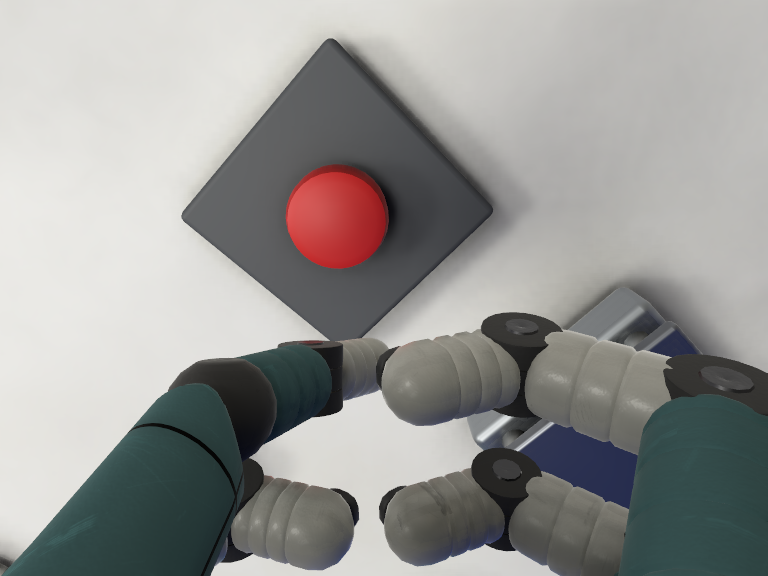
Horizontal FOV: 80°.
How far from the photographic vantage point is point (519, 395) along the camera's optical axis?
9.1 centimetres

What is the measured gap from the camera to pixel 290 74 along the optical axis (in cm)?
23.5

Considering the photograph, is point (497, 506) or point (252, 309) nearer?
point (497, 506)

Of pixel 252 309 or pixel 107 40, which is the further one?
pixel 252 309

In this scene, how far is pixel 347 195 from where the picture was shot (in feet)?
0.725

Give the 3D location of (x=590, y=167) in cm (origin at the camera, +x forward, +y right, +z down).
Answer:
(25.7, 11.5, -6.7)

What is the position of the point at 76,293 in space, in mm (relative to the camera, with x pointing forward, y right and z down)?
(273, -182, 3)

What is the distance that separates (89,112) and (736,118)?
343 millimetres

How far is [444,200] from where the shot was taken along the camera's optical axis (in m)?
0.243

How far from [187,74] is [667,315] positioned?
31.2 centimetres

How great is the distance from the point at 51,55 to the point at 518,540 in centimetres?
28.7

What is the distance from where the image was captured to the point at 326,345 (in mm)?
112

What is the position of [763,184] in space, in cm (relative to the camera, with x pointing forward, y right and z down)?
(26.4, 21.7, -5.9)

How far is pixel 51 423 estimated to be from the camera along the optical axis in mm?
305

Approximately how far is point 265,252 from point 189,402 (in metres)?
0.188

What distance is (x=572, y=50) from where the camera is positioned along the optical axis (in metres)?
0.235

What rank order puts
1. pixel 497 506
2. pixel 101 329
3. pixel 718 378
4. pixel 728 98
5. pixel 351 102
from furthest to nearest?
pixel 101 329
pixel 728 98
pixel 351 102
pixel 497 506
pixel 718 378

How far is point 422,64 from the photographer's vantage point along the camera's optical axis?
23.5cm

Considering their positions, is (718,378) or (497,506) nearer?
(718,378)

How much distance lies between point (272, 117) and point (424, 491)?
0.618 feet

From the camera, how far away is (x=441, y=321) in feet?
0.946

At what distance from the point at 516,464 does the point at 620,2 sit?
0.235 meters

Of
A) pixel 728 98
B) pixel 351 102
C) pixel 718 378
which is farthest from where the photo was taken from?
pixel 728 98
